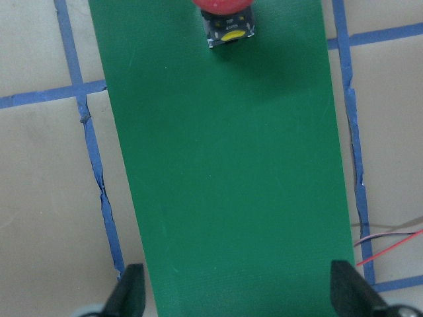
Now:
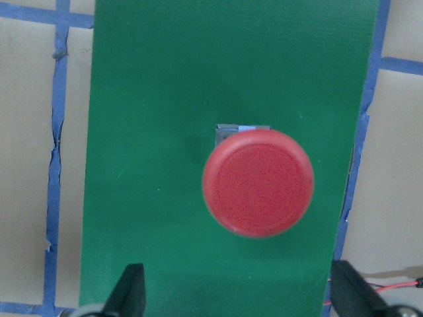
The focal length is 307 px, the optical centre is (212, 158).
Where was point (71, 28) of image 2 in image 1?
[87, 95]
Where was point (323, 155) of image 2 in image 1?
[316, 137]
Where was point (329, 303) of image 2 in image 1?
[368, 260]
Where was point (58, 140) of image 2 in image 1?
[103, 186]
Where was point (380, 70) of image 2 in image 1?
[351, 47]
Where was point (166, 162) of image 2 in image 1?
[192, 179]
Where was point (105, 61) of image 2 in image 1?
[124, 116]
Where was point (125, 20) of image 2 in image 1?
[130, 81]
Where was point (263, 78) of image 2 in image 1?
[248, 92]
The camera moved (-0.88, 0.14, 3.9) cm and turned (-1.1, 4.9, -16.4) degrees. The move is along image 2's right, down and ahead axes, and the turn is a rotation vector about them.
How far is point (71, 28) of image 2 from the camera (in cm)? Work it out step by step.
In image 1: (87, 95)
Lens distortion: small
Without the rotation = (87, 95) rotated by (1.1, -4.9, 16.4) degrees = (80, 48)
Disparity in y = 48 - 28 = 20 px
Pixels from centre = 48 - 158 = -110 px
Depth = (focal length · move down - pixels from centre · move ahead) / disparity = (307 · 0.14 - (-110) · 3.9) / 20 = (42.98 - (-429)) / 20 = 471.98 / 20 = 23.6 cm
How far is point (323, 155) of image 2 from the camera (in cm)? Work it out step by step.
In image 1: (316, 137)
Lens distortion: small
Without the rotation = (316, 137) rotated by (1.1, -4.9, 16.4) degrees = (290, 158)
Disparity in x = 290 - 323 = -33 px
Pixels from centre = 290 - 212 = 78 px
Depth = (focal length · move right - pixels from centre · move ahead) / disparity = (307 · (-0.88) - 78 · 3.9) / (-33) = (-270.16 - 304.2) / (-33) = -574.36 / (-33) = 17.4 cm
